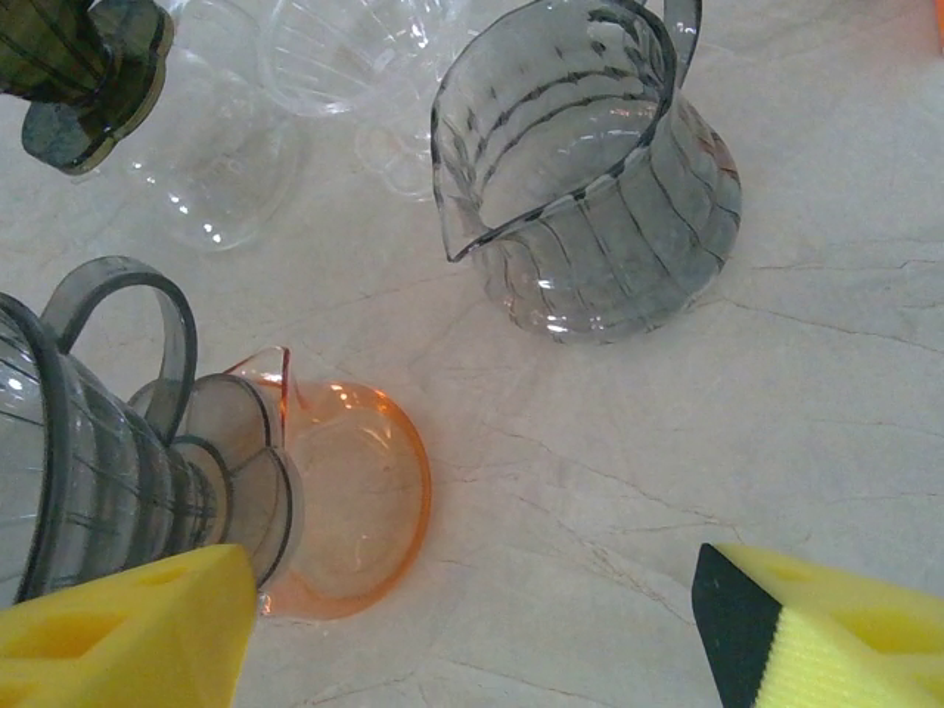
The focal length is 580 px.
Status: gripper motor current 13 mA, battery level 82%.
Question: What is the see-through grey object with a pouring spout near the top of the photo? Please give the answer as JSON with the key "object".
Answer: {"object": "pitcher"}

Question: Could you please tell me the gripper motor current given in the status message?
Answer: The gripper motor current is 13 mA.

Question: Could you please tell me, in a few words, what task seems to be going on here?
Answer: Handling glassware with a gripper

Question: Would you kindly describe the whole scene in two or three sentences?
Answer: Several pieces of see-through glassware in grey, orange, dark green and clear tones are arranged on a pale, veined surface. A grey pitcher stands near the top, while another grey piece with a handle overlaps an orange one on the left. Two yellow gripper fingers reach in from the bottom corners.

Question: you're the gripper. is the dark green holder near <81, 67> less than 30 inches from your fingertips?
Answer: Yes.

